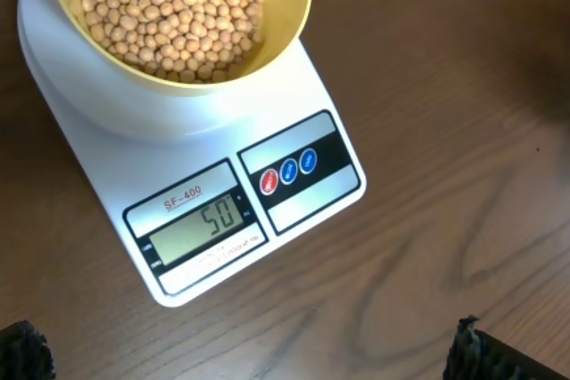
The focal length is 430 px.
The Euclidean distance from the gripper fingertips to the scale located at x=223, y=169 is 160 mm.
